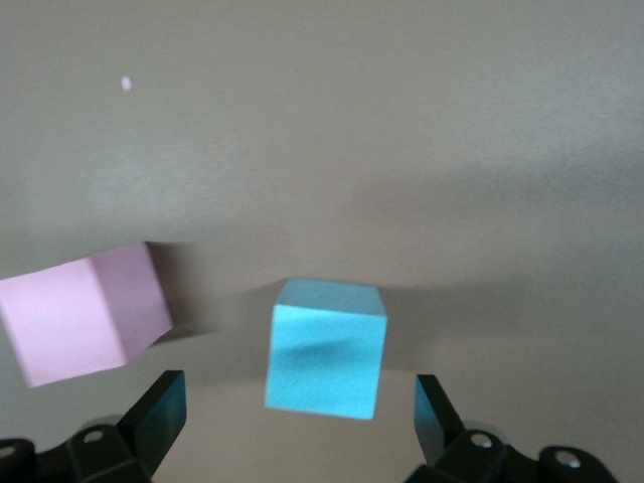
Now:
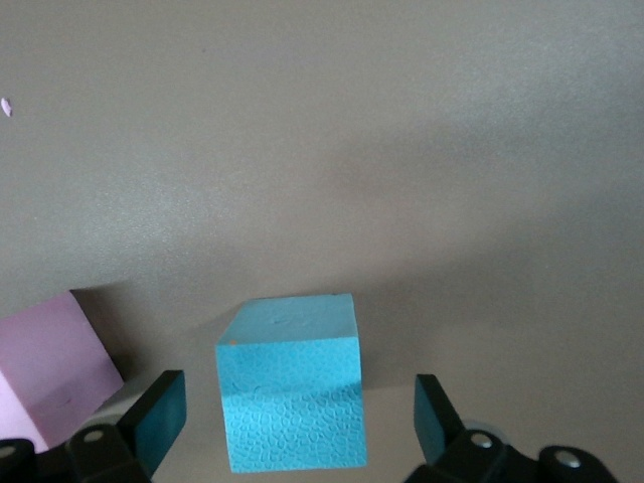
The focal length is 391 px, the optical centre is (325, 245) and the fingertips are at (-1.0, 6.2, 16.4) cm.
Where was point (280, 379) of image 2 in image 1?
[321, 338]
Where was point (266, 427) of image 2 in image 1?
[301, 374]
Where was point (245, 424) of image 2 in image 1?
[285, 369]
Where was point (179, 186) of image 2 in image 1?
[252, 174]
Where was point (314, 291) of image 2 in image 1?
[345, 280]
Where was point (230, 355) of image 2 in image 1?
[286, 313]
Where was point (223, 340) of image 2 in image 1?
[281, 301]
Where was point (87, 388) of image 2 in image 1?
[151, 322]
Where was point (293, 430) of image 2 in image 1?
[322, 380]
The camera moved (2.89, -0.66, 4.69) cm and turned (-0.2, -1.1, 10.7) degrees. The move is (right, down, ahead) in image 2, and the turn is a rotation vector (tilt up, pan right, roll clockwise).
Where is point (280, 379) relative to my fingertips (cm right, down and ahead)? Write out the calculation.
In image 1: (321, 338)
Lens distortion: small
With the camera's turn undone = (321, 338) rotated by (0.2, 1.1, -10.7) degrees = (346, 335)
Parallax in x = 346 - 280 = 66 px
Pixels from centre = 346 - 325 = 21 px
Depth = (focal length * move right - pixels from centre * move ahead) / parallax = (391 * 2.89 - 21 * 4.69) / 66 = (1129.99 - 98.49) / 66 = 1031.5 / 66 = 15.6 cm
Right of the camera = (x - centre x) * depth / focal length = (280 - 325) * 15.6 / 391 = -1.8 cm
Down from the camera = (y - centre y) * depth / focal length = (379 - 245) * 15.6 / 391 = 5.3 cm
Offset = (right, down, depth) - fingertips = (-1.8, 5.3, 15.6) - (-1.0, 6.2, 16.4) = (-0.8, -0.9, -0.8) cm
Between the fingers? yes
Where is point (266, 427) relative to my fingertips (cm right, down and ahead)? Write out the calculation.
In image 1: (301, 374)
Lens distortion: small
With the camera's turn undone = (301, 374) rotated by (0.2, 1.1, -10.7) degrees = (333, 374)
Parallax in x = 333 - 266 = 67 px
Pixels from centre = 333 - 325 = 8 px
Depth = (focal length * move right - pixels from centre * move ahead) / parallax = (391 * 2.89 - 8 * 4.69) / 67 = (1129.99 - 37.52) / 67 = 1092.47 / 67 = 16.3 cm
Right of the camera = (x - centre x) * depth / focal length = (266 - 325) * 16.3 / 391 = -2.5 cm
Down from the camera = (y - centre y) * depth / focal length = (427 - 245) * 16.3 / 391 = 7.6 cm
Offset = (right, down, depth) - fingertips = (-2.5, 7.6, 16.3) - (-1.0, 6.2, 16.4) = (-1.5, 1.4, -0.1) cm
Between the fingers? maybe
